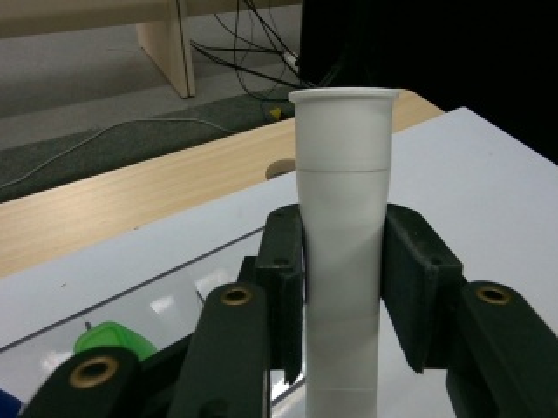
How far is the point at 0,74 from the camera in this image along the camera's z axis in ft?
5.608

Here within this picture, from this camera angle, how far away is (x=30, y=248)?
305 mm

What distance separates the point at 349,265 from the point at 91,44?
7.365ft

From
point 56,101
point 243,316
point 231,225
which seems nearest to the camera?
point 243,316

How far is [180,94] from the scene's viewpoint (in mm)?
1680

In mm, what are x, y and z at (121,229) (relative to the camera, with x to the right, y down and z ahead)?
(-129, 17, 322)

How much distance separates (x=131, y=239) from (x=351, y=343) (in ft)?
0.785

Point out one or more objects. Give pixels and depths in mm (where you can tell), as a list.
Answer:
- green cap [110, 338]
- tall white tube [344, 157]: 77 mm

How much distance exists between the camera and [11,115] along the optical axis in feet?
4.969

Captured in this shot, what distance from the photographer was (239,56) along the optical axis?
193.2 centimetres

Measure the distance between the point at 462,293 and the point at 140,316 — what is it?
22.5 centimetres

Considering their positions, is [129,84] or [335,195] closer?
[335,195]

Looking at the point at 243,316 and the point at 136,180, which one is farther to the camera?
the point at 136,180

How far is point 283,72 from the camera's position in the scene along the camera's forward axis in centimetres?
184.8

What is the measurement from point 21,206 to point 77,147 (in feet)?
3.983

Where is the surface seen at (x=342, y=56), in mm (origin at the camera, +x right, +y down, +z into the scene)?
(221, -526, 1288)

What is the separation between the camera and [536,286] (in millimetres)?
274

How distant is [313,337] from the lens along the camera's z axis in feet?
0.287
